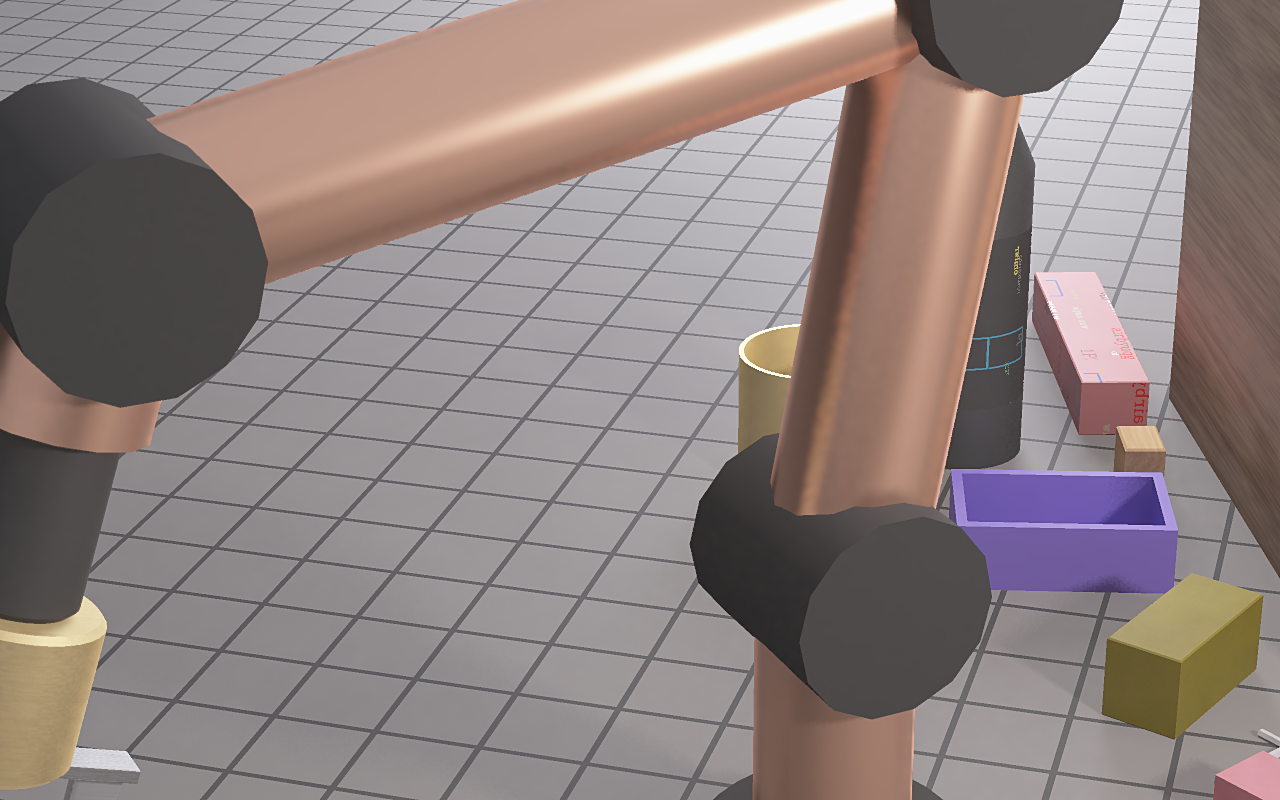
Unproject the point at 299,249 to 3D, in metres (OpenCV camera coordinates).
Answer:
(-0.124, -0.055, 0.969)

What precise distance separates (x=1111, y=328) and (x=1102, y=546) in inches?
12.13

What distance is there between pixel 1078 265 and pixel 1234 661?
63.3cm

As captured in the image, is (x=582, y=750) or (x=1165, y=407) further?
(x=1165, y=407)

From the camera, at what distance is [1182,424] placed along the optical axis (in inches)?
67.19

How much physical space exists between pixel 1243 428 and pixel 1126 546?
14.0 centimetres

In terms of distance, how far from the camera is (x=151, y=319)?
936 millimetres

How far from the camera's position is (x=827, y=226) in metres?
1.10

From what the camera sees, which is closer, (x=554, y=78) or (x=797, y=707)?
(x=554, y=78)

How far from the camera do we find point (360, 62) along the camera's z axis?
982 mm

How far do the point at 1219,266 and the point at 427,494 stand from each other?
49.9cm

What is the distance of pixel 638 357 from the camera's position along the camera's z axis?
5.959 ft

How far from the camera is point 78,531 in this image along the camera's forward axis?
97.8 centimetres

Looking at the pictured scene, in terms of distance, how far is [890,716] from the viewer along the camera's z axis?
3.797ft

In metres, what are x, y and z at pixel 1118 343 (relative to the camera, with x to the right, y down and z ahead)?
(0.311, -0.037, 1.735)

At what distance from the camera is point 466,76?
978mm

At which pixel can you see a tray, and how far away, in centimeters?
[1069, 529], 148.2 centimeters

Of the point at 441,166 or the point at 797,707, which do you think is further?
the point at 797,707
